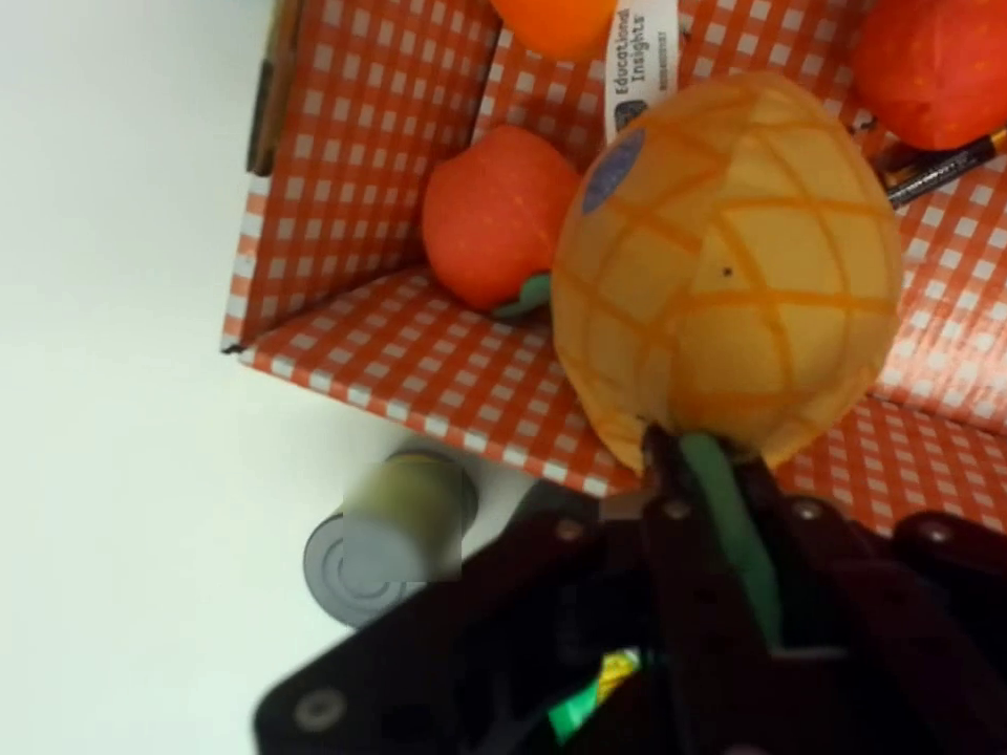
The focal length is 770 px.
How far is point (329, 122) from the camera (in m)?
0.193
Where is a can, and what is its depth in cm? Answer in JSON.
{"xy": [360, 570], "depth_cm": 24.7}
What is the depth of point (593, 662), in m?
0.125
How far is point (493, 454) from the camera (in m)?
0.192
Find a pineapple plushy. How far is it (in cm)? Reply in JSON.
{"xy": [732, 263], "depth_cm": 14.3}
